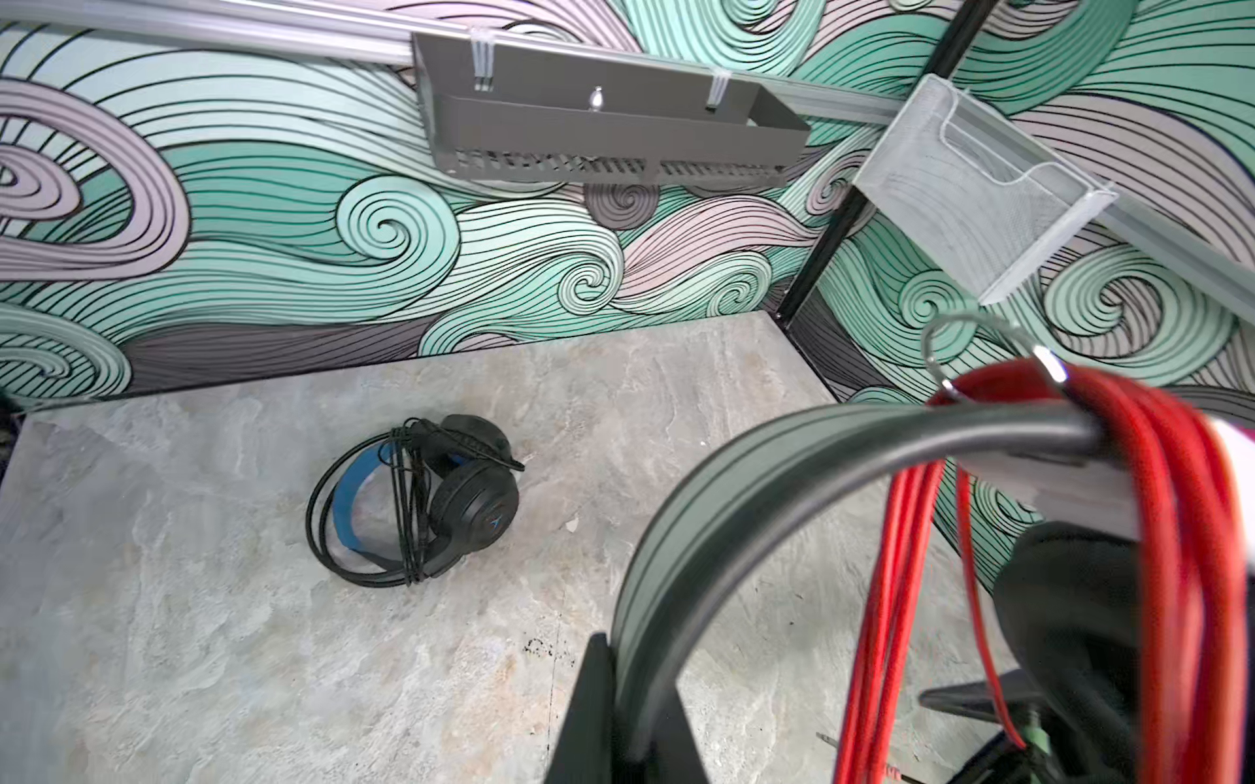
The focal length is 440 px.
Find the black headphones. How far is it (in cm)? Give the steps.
Position in the image: (459, 447)
Edge pixels: (374, 436), (452, 566)
Span in the image = sqrt((452 - 374)^2 + (566 - 436)^2) = 152 px
Real span: about 17.9 cm
Depth = focal length * real span / span in the image = 440 * 17.9 / 152 = 51.8 cm
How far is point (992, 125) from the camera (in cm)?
55.6
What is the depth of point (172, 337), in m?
0.534
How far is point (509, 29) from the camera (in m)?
0.445
